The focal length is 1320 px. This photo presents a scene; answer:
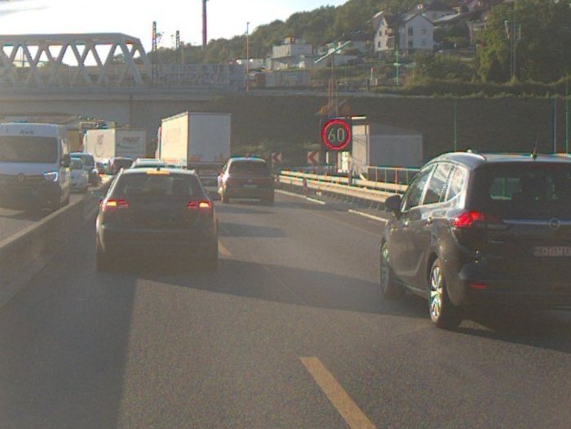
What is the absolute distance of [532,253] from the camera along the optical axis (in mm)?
11735

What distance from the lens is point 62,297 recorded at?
1488 cm

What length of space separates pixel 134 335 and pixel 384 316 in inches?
117

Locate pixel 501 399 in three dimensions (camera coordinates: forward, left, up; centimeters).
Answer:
(896, -143, -117)

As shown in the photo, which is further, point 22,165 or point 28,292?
point 22,165

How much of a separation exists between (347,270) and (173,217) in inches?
126

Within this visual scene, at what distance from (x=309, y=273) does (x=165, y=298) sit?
14.0 feet

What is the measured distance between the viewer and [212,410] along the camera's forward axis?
827cm

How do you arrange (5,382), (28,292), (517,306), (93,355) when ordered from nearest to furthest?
(5,382) < (93,355) < (517,306) < (28,292)

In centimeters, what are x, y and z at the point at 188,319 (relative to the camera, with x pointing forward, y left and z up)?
(1309, 97, -99)

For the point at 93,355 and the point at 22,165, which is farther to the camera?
the point at 22,165

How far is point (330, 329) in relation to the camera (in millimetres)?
12552

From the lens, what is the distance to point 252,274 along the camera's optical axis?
1852 centimetres

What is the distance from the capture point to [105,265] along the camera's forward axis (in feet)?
58.1

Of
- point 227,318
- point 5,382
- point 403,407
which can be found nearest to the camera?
point 403,407

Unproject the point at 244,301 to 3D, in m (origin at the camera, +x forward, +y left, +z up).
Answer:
(14.94, 0.47, -0.93)

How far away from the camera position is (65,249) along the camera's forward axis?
22.8m

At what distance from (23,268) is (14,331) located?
391 centimetres

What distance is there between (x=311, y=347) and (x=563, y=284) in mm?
2248

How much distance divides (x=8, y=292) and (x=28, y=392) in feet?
17.2

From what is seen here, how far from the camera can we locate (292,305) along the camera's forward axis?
14.6 m

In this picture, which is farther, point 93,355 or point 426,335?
point 426,335

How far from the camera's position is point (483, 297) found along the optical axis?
11.7 m
